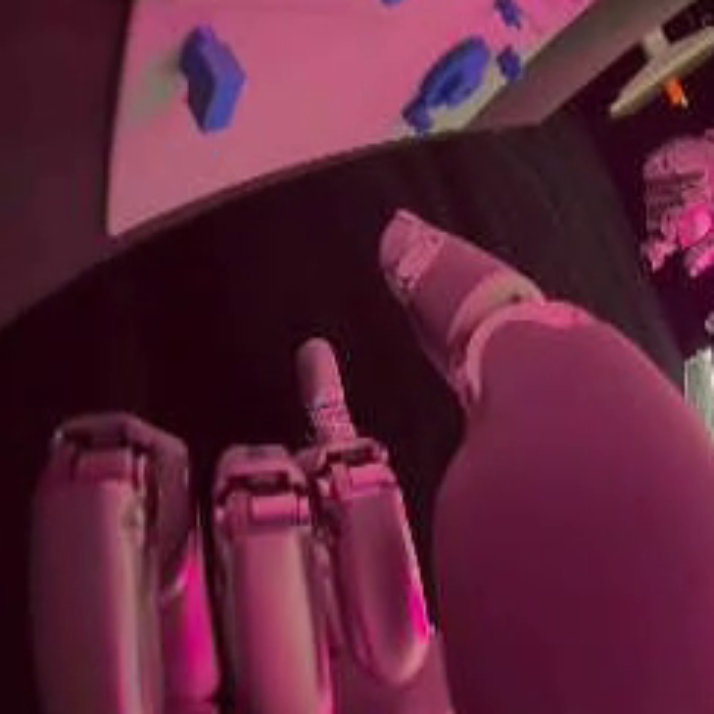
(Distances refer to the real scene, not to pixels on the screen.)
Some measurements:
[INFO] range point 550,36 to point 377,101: 217 mm
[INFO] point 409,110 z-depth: 292 mm
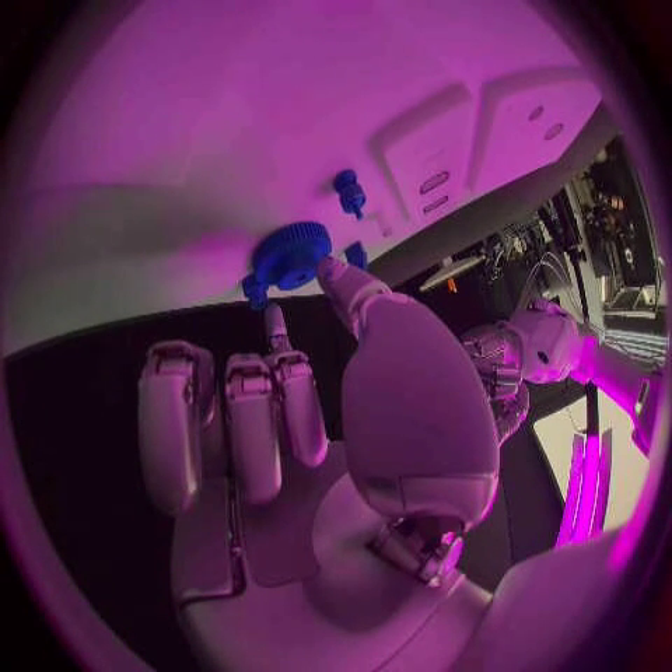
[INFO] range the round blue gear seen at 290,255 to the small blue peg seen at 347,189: 50 mm
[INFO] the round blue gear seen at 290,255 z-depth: 117 mm
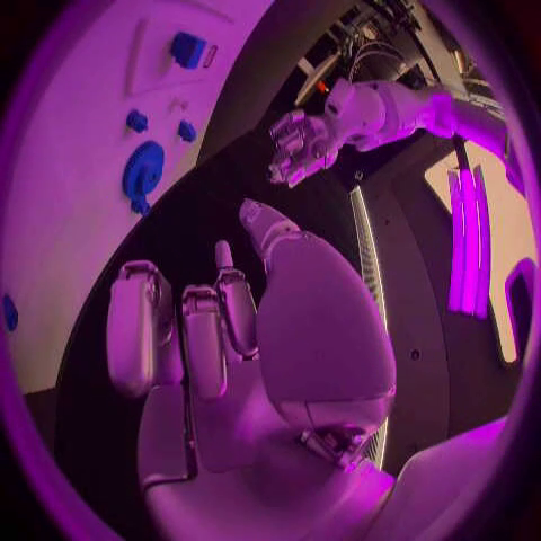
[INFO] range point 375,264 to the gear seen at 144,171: 2049 mm
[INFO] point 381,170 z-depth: 2046 mm
